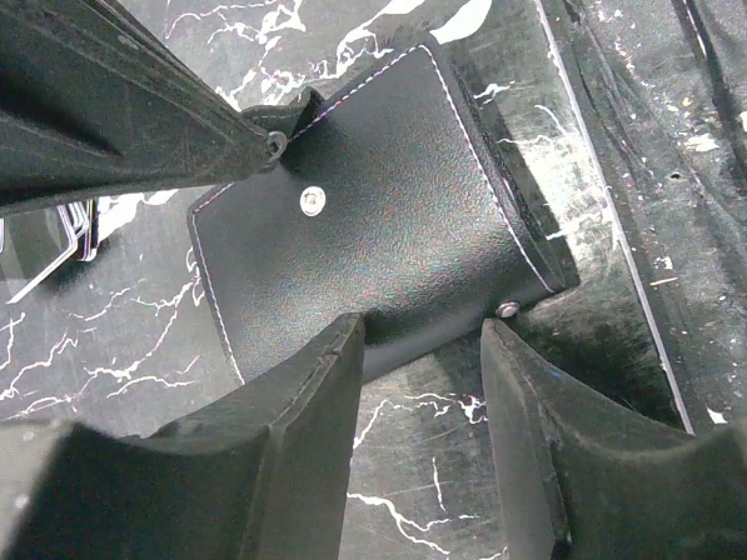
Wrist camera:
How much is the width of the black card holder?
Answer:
7.3cm.
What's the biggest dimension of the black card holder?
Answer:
10.5cm.
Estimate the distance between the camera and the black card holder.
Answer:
14.6cm.
